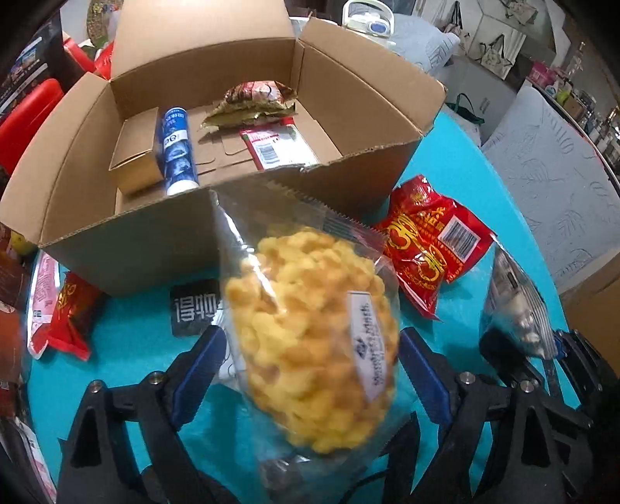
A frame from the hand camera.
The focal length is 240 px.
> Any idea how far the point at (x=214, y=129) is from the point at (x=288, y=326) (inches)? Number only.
9.5
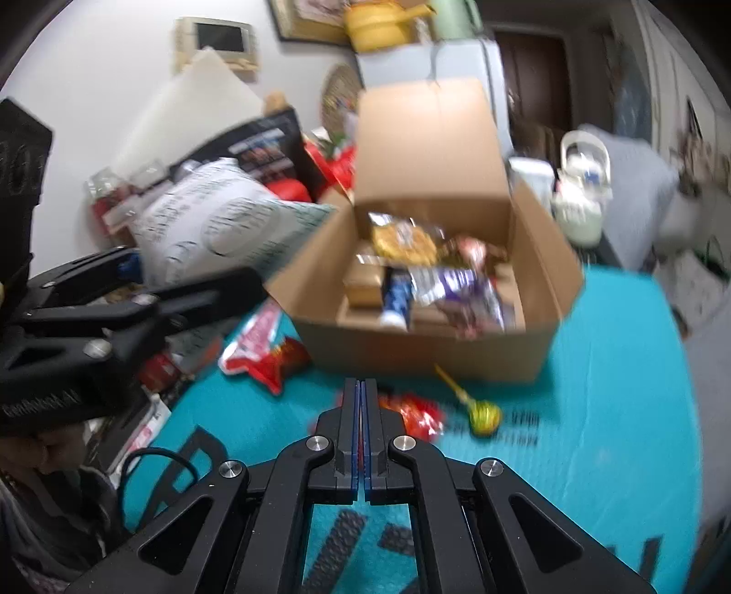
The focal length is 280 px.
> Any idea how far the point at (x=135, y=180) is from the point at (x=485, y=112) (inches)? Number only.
21.4
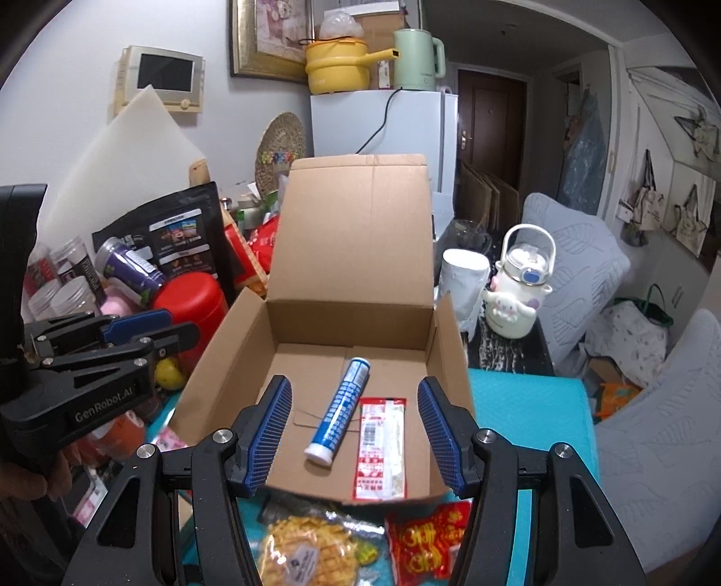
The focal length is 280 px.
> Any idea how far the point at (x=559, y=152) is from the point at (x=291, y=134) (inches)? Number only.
111.9
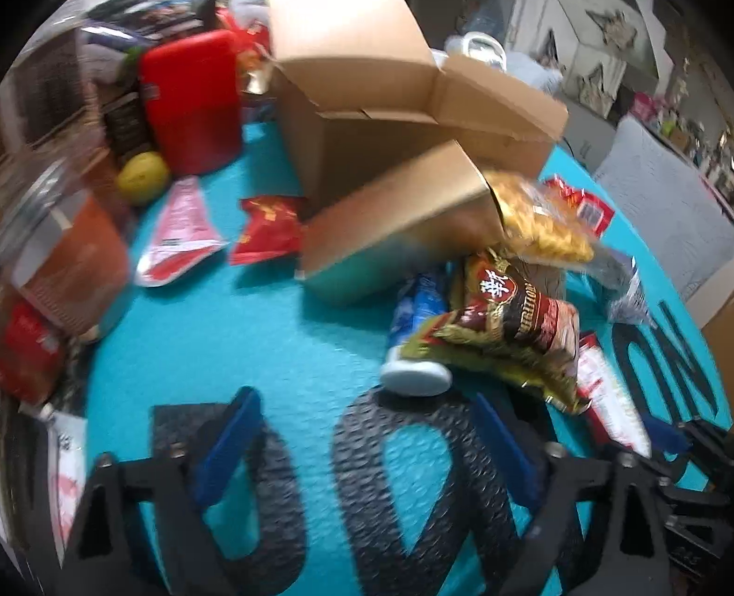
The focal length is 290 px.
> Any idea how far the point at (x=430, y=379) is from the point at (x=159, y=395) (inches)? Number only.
5.6
